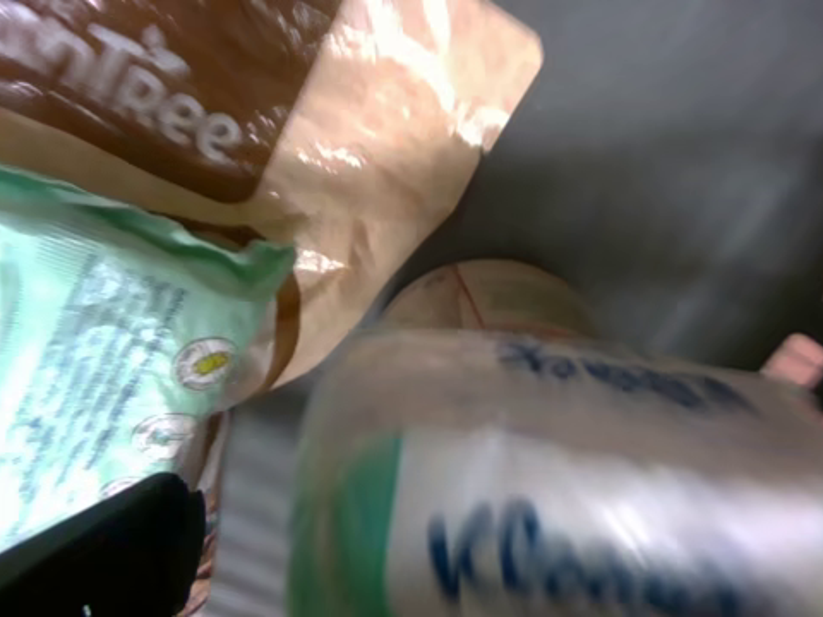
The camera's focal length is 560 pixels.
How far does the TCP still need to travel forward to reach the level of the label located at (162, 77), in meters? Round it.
0.05 m.
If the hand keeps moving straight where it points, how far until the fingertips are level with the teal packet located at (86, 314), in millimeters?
21 mm.
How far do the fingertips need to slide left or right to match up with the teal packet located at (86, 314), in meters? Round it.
Left by 0.07 m.
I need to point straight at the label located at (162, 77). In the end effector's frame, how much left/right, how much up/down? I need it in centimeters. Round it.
Left by 6 cm and up by 7 cm.
